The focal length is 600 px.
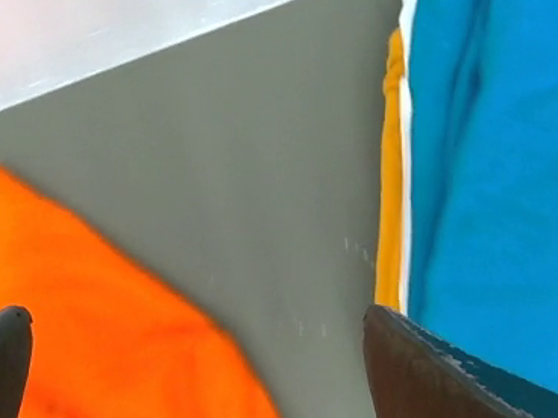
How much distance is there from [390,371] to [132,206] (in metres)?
0.244

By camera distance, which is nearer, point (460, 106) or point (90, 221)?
point (460, 106)

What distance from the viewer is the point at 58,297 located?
32.9cm

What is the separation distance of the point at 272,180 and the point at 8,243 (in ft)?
0.534

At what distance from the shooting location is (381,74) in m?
0.351

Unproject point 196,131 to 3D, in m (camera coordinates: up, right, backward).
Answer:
(0.046, -0.050, -0.354)

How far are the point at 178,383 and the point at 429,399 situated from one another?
223mm

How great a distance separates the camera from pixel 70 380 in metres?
0.318

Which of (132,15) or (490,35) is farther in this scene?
(132,15)

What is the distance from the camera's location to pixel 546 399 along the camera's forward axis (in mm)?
94

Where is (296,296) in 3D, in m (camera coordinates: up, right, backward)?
(-0.048, 0.009, -0.325)

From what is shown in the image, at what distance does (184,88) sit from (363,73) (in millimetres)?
106

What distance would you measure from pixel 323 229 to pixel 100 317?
134 millimetres

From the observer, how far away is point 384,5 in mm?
362

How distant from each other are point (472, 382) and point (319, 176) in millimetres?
245

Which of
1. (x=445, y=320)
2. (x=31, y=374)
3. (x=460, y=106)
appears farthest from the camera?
(x=31, y=374)

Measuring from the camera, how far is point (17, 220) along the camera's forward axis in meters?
0.346

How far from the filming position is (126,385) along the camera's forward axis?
0.314 metres

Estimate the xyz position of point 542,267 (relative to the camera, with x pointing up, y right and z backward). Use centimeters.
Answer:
(-2.2, 9.7, -23.2)

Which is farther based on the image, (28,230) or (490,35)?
(28,230)

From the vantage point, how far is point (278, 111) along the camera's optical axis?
352 mm

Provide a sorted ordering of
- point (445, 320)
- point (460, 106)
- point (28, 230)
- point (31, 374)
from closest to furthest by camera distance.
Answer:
point (445, 320) < point (460, 106) < point (31, 374) < point (28, 230)

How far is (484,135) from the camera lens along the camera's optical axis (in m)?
0.247
